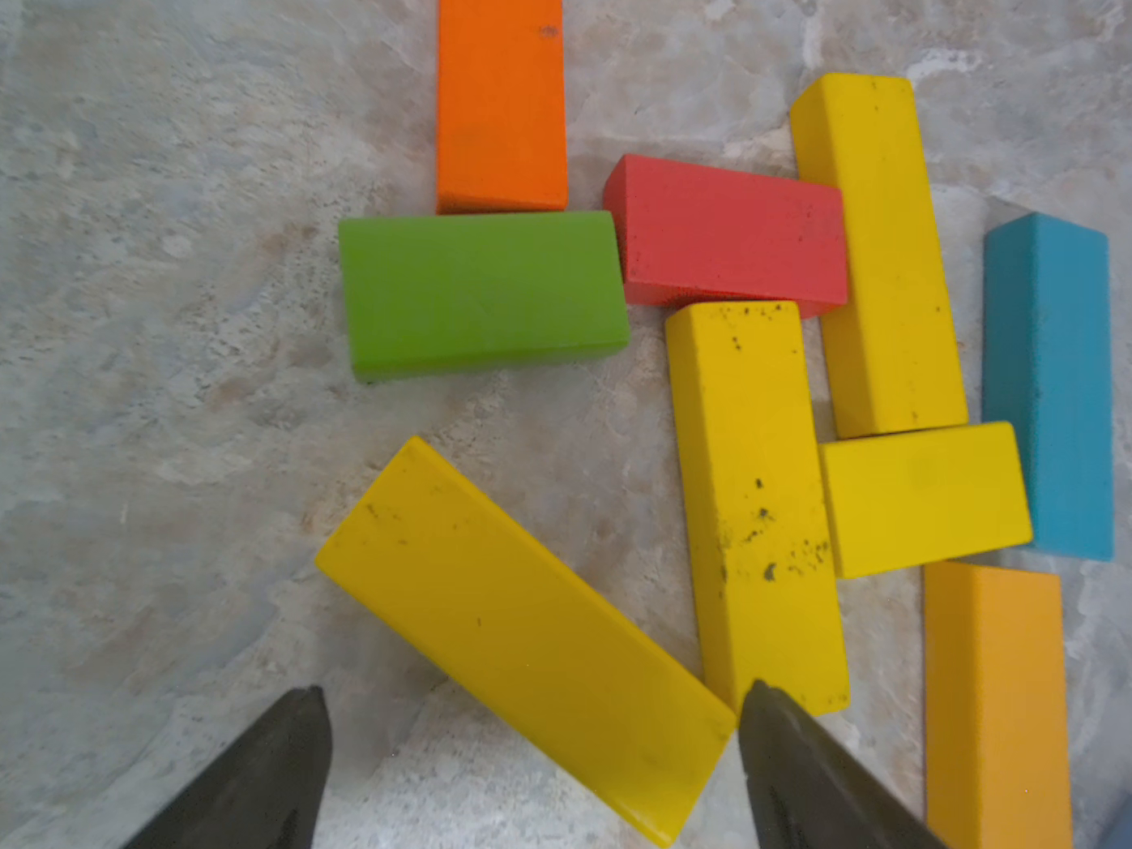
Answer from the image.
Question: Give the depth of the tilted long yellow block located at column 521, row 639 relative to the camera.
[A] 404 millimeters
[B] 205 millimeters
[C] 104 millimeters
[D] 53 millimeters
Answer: C

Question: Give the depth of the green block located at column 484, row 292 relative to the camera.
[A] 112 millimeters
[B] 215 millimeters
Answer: A

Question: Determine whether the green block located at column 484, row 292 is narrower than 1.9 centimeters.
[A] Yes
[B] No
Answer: B

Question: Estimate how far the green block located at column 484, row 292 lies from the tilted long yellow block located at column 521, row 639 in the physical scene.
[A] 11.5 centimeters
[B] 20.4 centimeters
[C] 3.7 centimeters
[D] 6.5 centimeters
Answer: D

